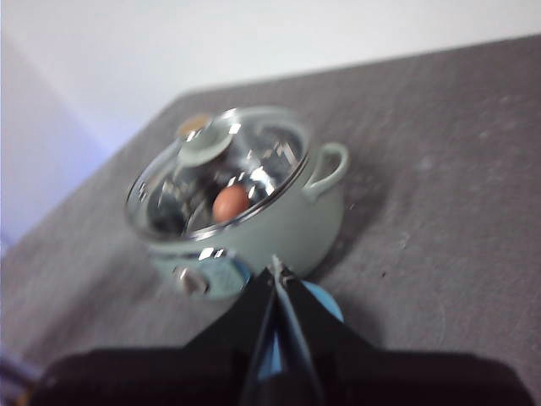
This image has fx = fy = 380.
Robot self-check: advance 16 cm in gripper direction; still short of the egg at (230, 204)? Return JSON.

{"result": true}

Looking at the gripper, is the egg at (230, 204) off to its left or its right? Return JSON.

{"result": "left"}

